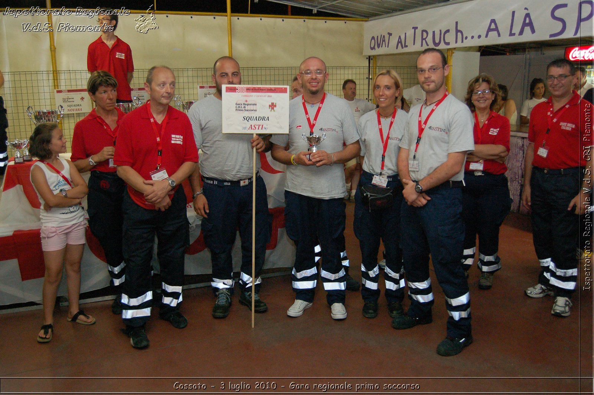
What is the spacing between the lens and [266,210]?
3.74 m

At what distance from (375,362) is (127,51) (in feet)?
15.4

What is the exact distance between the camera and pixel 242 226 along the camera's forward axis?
371 cm

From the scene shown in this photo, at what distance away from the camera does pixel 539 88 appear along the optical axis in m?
7.68

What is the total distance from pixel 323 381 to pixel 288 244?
1.89 meters

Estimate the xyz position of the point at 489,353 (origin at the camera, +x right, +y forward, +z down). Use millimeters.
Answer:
(1304, 3074, 1053)

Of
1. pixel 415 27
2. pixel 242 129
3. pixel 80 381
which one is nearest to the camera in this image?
pixel 80 381

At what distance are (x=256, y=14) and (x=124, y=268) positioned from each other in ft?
17.0

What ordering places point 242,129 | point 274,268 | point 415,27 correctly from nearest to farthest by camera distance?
1. point 242,129
2. point 274,268
3. point 415,27

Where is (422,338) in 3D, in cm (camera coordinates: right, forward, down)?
(90, 328, 102)

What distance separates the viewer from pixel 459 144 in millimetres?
2854

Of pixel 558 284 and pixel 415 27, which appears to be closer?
pixel 558 284

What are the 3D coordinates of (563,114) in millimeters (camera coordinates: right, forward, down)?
(2082, 3549, -648)

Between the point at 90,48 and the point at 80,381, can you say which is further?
the point at 90,48

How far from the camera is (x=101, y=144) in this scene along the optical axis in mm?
3500

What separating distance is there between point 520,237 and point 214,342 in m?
4.17

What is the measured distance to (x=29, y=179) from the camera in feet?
12.6

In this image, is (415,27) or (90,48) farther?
(415,27)

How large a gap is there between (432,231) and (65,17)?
6.09 metres

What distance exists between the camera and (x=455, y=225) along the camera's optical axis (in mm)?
2965

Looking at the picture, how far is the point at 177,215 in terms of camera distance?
131 inches

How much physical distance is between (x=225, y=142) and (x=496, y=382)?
246 cm

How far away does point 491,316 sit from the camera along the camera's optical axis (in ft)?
11.9
